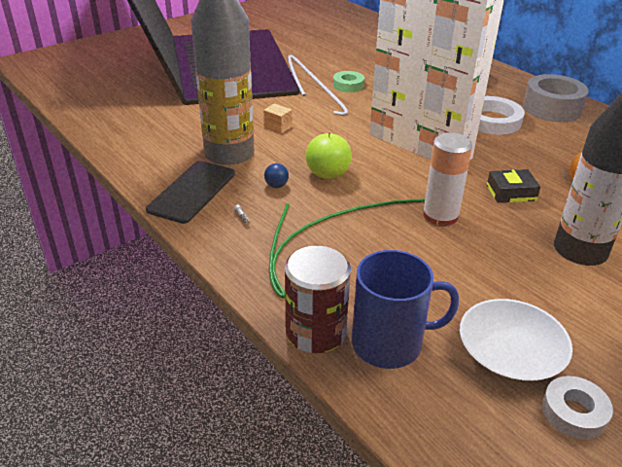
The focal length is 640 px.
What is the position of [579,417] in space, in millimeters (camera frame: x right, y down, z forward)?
(280, 192, 666)

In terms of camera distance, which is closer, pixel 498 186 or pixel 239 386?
pixel 498 186

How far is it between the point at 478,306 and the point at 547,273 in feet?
0.496

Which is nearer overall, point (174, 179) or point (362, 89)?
point (174, 179)

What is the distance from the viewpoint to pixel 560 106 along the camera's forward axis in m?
1.207

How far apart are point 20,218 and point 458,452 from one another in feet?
5.693

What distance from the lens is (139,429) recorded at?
55.05 inches

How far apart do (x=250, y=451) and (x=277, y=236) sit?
637mm

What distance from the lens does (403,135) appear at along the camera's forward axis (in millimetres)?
1123

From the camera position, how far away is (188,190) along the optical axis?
100.9 centimetres

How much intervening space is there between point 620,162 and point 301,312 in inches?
17.20

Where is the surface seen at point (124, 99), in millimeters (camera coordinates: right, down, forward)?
(-371, -266, 1274)

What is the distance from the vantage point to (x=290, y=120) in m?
1.181

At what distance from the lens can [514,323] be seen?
79.0cm

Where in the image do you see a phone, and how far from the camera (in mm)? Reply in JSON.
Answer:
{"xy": [190, 192], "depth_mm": 1005}

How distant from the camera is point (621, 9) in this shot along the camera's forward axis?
1.239 metres

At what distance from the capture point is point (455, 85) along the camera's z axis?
1.007 meters

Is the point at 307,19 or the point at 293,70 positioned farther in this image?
the point at 307,19
